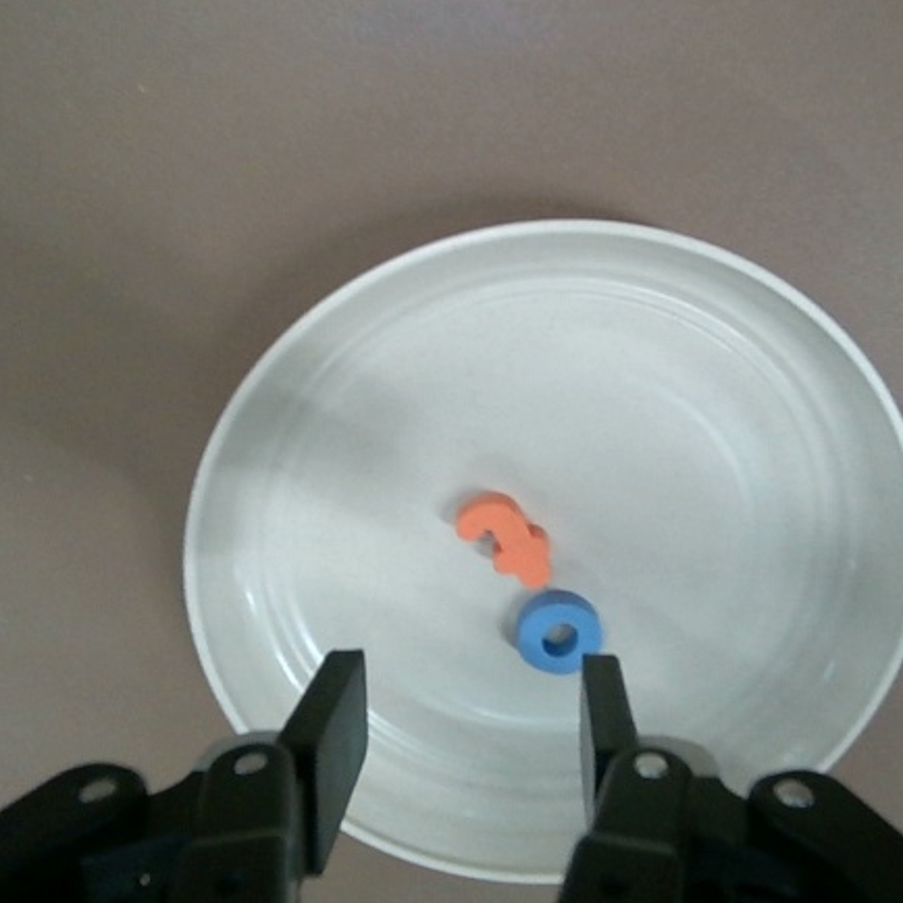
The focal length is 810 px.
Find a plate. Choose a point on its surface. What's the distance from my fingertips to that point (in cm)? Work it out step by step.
Where the fingertips would meet: pixel (476, 700), depth ~ 16.4 cm
Plate: pixel (706, 446), depth ~ 22.5 cm
Forward = object depth - fingertip depth = 22.5 - 16.4 = 6.1 cm
Right of the fingertips ~ 6.0 cm
Down from the fingertips ~ -4.9 cm
Distance = sqrt(forward**2 + right**2 + down**2) = sqrt(6.1**2 + 6.0**2 + (-4.9)**2) = 9.9 cm
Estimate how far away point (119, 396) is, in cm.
22.1
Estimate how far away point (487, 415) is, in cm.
22.0
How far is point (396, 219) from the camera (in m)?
0.210
